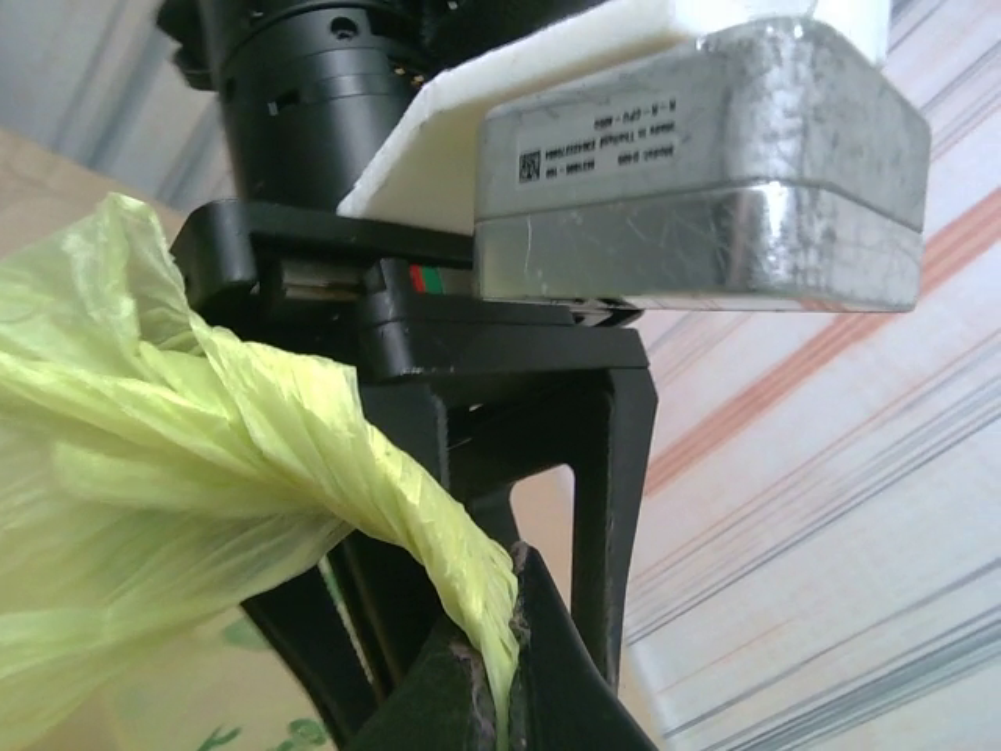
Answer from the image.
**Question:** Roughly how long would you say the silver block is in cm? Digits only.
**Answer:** 4.9

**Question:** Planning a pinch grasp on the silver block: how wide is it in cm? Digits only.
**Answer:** 2.2

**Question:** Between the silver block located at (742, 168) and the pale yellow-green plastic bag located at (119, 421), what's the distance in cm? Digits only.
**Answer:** 6.7

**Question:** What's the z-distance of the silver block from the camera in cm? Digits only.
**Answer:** 5.0

